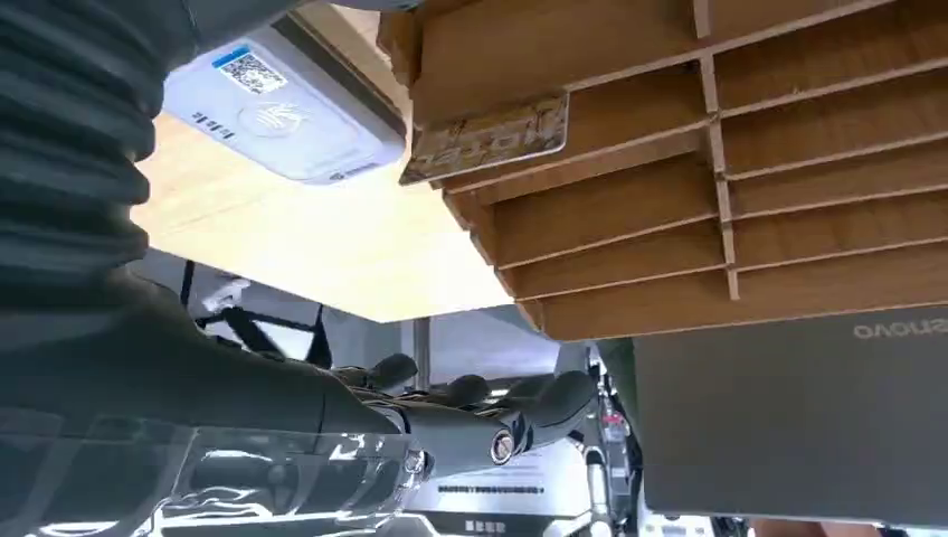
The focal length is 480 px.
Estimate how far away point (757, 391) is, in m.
0.315
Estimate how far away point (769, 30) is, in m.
0.134
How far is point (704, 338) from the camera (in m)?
0.344
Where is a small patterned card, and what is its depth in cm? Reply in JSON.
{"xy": [486, 140], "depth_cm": 15.3}
